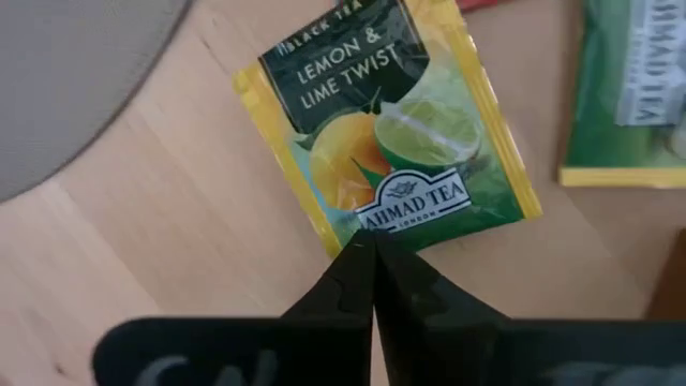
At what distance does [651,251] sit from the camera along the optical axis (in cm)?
9.7

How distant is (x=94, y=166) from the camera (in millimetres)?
128

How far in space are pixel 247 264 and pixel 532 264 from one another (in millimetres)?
92

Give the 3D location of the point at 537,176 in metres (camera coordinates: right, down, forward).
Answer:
(0.056, -0.005, 0.099)

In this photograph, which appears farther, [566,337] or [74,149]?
[74,149]

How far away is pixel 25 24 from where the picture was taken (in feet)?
0.406

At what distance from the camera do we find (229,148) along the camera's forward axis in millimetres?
116

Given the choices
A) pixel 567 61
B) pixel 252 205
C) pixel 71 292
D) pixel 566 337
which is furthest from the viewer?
pixel 71 292

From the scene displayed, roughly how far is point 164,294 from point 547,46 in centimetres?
15.0

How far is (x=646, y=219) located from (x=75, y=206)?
7.48 inches

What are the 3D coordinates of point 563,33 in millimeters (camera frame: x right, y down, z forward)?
(59, -42, 92)

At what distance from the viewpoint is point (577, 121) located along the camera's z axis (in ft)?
0.298

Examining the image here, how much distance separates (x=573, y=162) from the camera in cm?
9.4

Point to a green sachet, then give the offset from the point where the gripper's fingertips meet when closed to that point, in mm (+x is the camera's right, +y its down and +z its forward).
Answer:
(632, 91), offset (60, -43, -25)

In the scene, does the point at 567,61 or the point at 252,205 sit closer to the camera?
the point at 567,61

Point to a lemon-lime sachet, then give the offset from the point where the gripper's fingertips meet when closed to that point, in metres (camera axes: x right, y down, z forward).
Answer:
[387, 118], offset (0.002, -0.038, -0.015)

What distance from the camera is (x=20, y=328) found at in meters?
0.149

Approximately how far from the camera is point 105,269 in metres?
0.135
